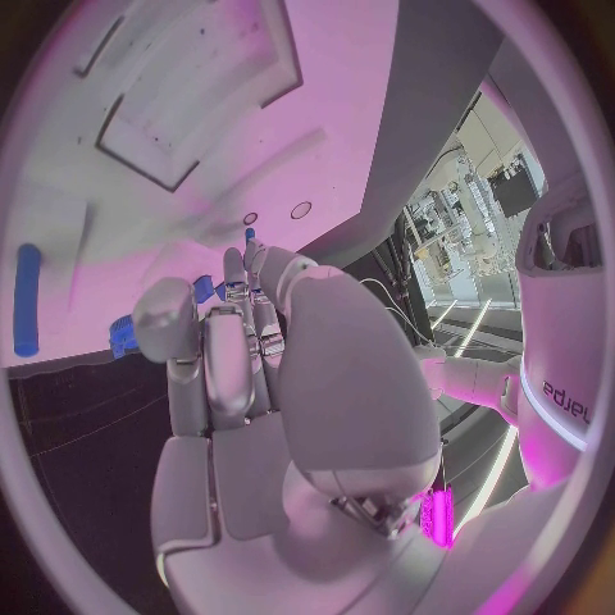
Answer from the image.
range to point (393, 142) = 12 centimetres
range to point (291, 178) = 12 centimetres
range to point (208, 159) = 7 centimetres
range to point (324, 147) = 10 centimetres
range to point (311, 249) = 28 centimetres
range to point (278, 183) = 11 centimetres
